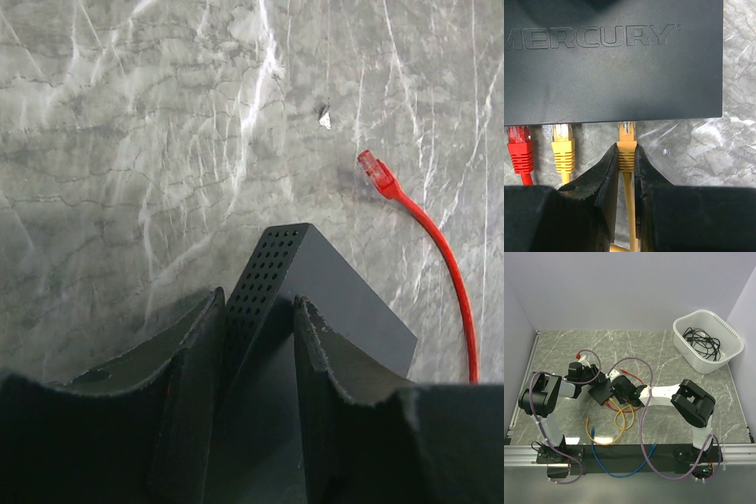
1. The point at (83, 114) vs the point at (444, 246): is the first one nearer the camera?
Yes.
2. Which is farther out, the point at (321, 227) or the point at (313, 328)?
The point at (321, 227).
3. Report the point-to-point distance between the point at (321, 227) and the point at (444, 246). No need to be exact.
Around 13 centimeters.
4. How far off is the point at (211, 480) from whoever took this picture? No need to be exact.
Around 13 centimeters.
5. How far does the point at (256, 405) lie from the point of view of this shot? No need to be exact.
Around 14 centimeters.
